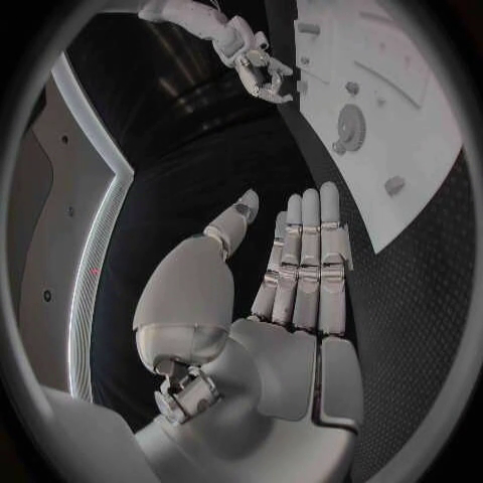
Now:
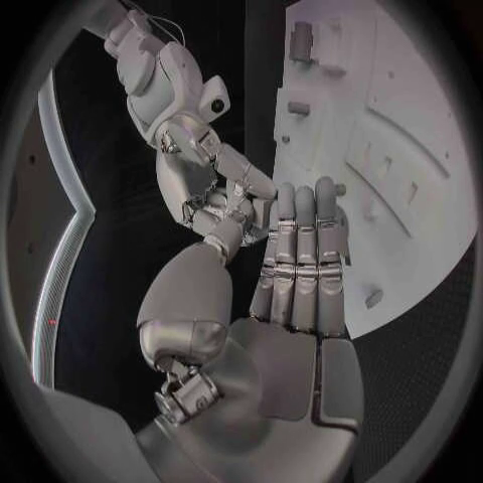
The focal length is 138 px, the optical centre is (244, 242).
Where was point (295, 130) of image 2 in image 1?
[311, 49]
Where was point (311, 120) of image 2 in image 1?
[322, 36]
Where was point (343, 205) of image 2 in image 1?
[358, 104]
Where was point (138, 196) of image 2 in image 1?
[173, 150]
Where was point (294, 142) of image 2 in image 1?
[312, 61]
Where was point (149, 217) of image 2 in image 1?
[185, 166]
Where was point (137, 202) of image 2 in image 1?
[173, 155]
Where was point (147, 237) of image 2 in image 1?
[184, 183]
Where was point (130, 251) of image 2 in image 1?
[168, 197]
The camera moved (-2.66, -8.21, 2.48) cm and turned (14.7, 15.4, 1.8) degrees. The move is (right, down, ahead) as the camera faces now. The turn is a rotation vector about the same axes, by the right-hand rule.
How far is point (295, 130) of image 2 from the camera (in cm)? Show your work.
Same point in image 1: (311, 49)
Lens distortion: too large to triangulate
Depth ≈ 21.8 cm
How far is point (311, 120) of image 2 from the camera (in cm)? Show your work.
Same point in image 1: (322, 36)
Lens distortion: too large to triangulate
Depth ≈ 17.3 cm
